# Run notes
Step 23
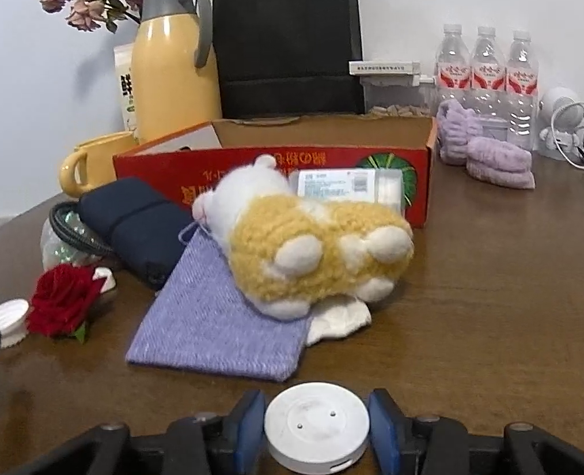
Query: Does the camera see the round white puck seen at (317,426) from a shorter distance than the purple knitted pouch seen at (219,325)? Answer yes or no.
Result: yes
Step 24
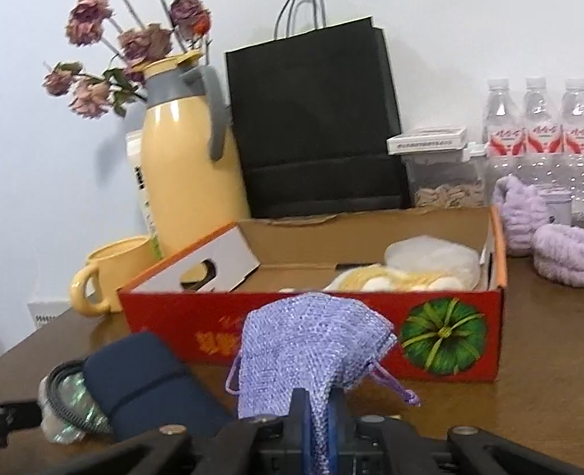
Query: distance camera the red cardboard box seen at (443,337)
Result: 25.8 cm or so.
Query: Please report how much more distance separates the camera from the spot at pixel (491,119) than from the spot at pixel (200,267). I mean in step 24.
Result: The spot at pixel (491,119) is 11.4 cm farther back.
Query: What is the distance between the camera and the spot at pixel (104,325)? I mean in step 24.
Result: That's 49.7 cm.
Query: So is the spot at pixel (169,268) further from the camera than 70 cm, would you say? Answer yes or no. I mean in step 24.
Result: no
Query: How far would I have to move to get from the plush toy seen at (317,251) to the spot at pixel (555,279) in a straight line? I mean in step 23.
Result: I get 18.5 cm.
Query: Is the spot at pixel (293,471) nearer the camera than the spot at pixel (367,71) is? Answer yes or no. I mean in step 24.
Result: yes
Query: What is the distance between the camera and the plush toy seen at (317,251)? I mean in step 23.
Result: Its depth is about 20.4 cm.
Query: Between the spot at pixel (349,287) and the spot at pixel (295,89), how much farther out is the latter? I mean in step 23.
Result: Close to 47.2 cm.
